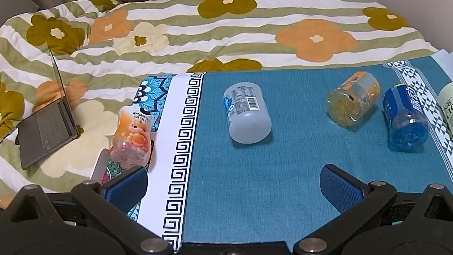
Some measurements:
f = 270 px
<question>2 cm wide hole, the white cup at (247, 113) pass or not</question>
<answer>No.</answer>
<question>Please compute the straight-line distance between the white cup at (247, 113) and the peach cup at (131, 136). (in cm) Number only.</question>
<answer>15.9</answer>
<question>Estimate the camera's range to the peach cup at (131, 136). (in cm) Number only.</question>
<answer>34.2</answer>
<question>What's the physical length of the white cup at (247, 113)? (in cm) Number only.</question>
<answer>9.1</answer>
